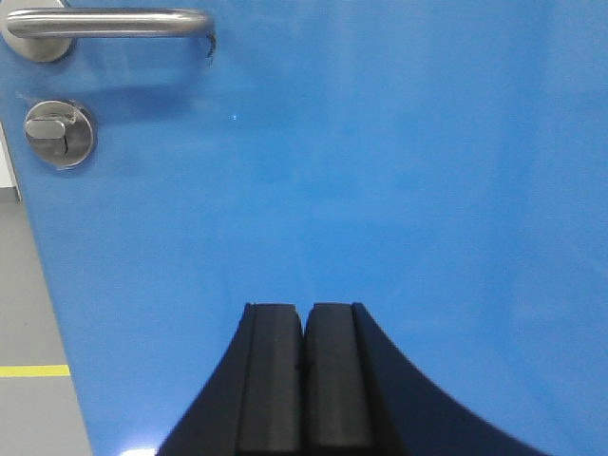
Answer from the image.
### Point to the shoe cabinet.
I'd need a view that shows the shoe cabinet, and this one doesn't.

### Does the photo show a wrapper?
Nope.

### Looking at this photo, what's the depth of the blue door located at column 399, row 170? A rough figure will do.
434 mm.

